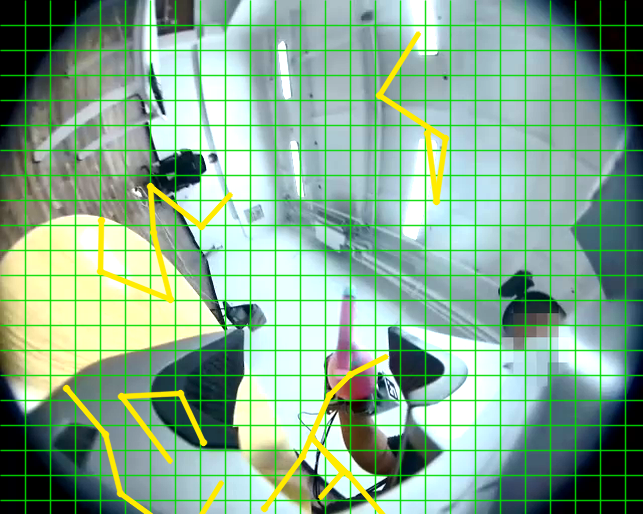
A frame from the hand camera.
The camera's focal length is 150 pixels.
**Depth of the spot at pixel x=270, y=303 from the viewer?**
3.74 m

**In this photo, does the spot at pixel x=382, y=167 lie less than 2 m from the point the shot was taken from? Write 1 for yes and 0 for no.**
0

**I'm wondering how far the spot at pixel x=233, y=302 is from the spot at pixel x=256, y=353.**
1.66 m

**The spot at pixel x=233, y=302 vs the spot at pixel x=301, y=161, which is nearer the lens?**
the spot at pixel x=233, y=302

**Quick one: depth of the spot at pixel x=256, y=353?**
2.75 m

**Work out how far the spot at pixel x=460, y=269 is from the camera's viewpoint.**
2.91 m

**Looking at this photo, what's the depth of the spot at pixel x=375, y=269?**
3.78 m

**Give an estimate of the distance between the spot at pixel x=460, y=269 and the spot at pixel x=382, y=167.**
3.18 m

